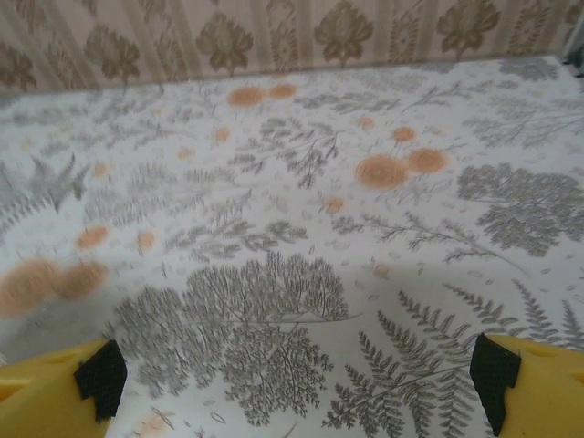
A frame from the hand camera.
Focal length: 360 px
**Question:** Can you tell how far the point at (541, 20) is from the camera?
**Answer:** 15.6 in

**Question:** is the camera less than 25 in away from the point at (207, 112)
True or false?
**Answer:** true

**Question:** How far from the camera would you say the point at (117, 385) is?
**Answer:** 3.5 in

